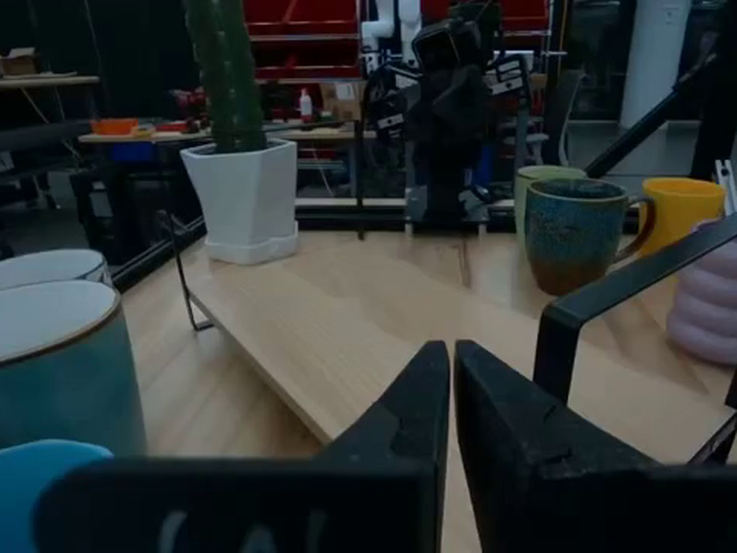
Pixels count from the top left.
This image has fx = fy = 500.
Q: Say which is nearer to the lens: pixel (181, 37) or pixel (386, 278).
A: Pixel (386, 278)
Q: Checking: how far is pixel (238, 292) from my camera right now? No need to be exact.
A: 0.43m
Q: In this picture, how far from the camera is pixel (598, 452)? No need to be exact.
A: 0.06m
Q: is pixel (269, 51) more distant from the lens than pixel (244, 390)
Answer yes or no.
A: Yes
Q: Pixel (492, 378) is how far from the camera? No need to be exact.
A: 0.08m
